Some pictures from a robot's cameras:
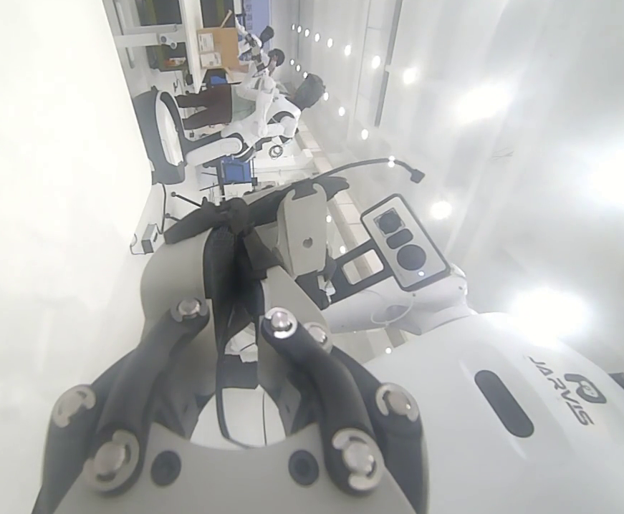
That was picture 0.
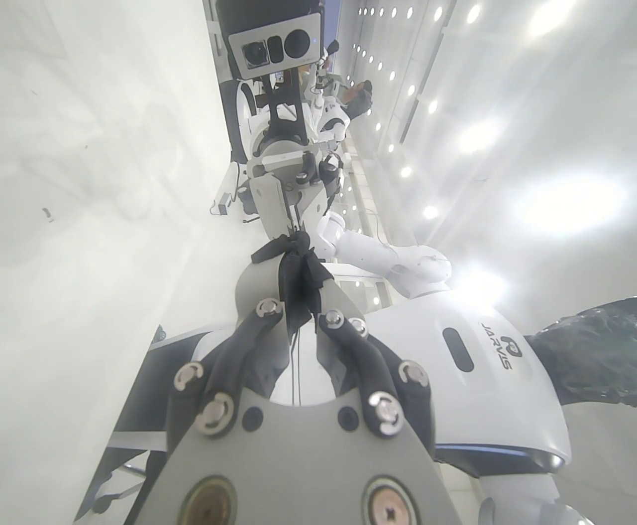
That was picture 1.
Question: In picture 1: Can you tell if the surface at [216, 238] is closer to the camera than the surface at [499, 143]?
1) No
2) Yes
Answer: 2

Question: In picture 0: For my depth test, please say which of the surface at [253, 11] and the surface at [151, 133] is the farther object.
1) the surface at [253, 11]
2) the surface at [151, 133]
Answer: 1

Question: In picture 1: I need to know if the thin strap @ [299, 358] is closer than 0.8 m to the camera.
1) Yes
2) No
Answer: 1

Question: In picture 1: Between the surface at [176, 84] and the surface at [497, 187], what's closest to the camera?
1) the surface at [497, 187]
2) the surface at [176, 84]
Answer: 2

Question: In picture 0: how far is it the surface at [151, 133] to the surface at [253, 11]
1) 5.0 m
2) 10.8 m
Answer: 1

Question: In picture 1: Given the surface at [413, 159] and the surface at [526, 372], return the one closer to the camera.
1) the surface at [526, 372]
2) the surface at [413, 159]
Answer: 1

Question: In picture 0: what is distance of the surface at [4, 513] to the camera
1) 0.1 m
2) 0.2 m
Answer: 2

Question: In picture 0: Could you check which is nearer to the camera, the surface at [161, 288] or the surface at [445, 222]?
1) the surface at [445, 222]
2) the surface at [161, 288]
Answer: 2

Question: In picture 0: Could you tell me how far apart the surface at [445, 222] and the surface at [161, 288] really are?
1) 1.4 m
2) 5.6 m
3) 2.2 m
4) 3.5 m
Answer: 2

